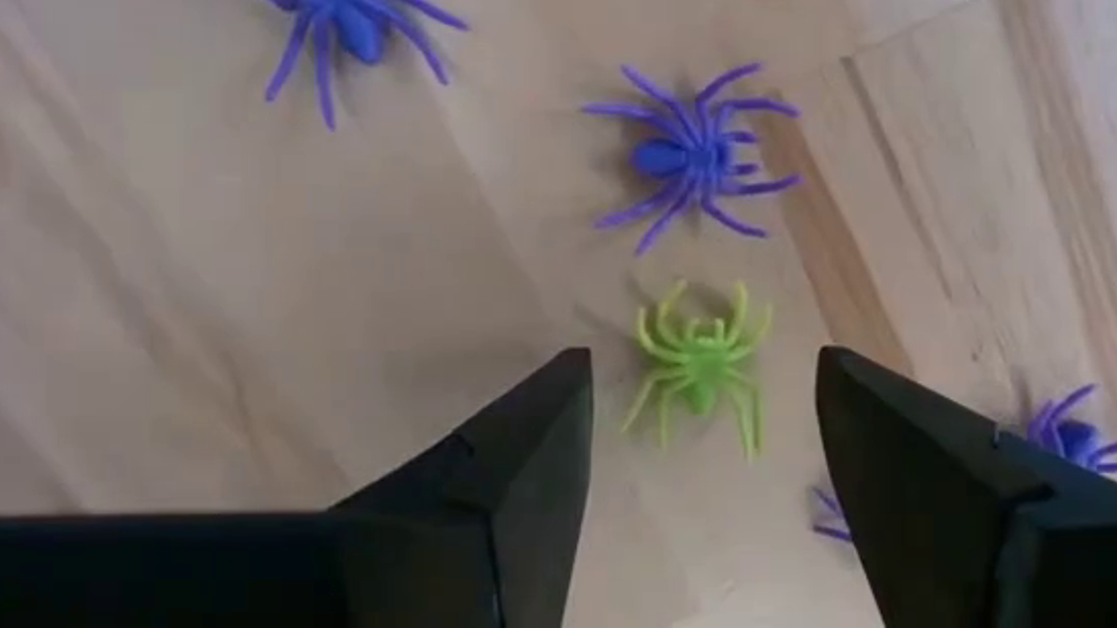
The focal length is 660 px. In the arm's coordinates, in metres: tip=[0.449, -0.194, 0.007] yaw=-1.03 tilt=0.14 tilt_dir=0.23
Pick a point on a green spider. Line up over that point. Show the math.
Green spider: at (696, 374)
Spot straight below the gripper: (710, 354)
Error right in the picture: about -0.003 m
Error up in the picture: about -0.004 m
Picture right, in the arm's axes = (cos(yaw), sin(yaw)) = (cos(-1.03), sin(-1.03)) = (0.515, -0.857)
Picture up, in the arm's axes = (-sin(yaw), cos(yaw)) = (0.857, 0.515)
Move = error right * picture right + error up * picture up = -0.003 * (0.515, -0.857) + (-0.004) * (0.857, 0.515) = (-0.005, 0.001) m
Goal = tip + move = (0.449, -0.194) + (-0.005, 0.001) = (0.444, -0.193) m
Length of the move = sqrt((-0.005)^2 + 0.001^2) = 0.005 m
Lined up to begin with (within 0.02 m)? 0.005 < 0.02, so yes
